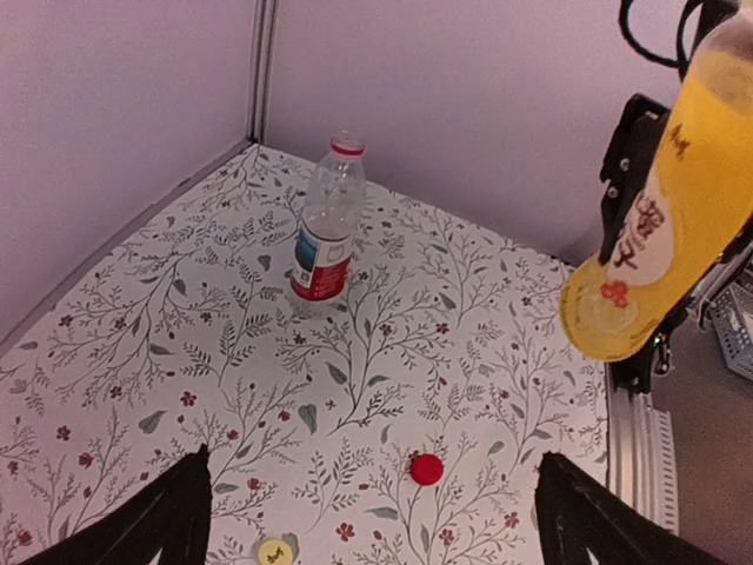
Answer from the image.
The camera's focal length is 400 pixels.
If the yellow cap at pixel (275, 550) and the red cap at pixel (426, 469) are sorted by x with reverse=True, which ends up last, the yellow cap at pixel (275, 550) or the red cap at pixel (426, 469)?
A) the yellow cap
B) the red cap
A
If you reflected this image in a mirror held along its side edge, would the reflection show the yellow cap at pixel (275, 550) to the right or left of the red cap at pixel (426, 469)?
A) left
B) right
B
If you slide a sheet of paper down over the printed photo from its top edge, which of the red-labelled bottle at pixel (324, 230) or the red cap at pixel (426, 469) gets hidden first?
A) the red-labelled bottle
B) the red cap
A
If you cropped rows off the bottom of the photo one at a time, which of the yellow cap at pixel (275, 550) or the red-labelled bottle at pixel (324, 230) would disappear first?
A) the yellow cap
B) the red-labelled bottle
A
